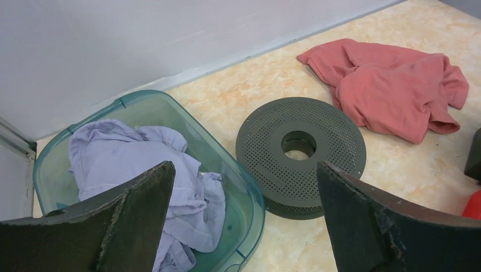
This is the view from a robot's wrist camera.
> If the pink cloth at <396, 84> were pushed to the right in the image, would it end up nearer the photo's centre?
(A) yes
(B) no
B
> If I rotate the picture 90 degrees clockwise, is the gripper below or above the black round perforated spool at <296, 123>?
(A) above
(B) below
A
